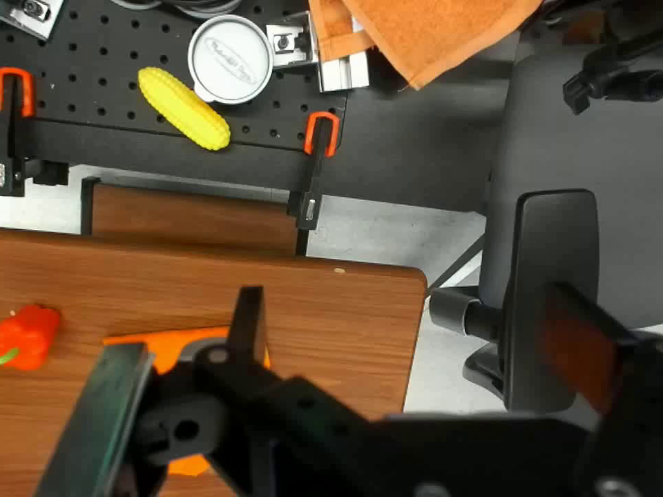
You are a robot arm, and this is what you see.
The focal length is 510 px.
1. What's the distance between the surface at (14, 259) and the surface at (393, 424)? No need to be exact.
48 centimeters
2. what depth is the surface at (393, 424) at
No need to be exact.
9 centimeters
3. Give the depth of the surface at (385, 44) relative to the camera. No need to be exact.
40 centimeters
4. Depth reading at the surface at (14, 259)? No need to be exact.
46 centimeters
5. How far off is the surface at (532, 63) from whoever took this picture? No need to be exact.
67 centimeters
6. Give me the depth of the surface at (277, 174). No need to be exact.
47 centimeters
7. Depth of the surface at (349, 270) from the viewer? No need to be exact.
51 centimeters
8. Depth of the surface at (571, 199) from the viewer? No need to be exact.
50 centimeters
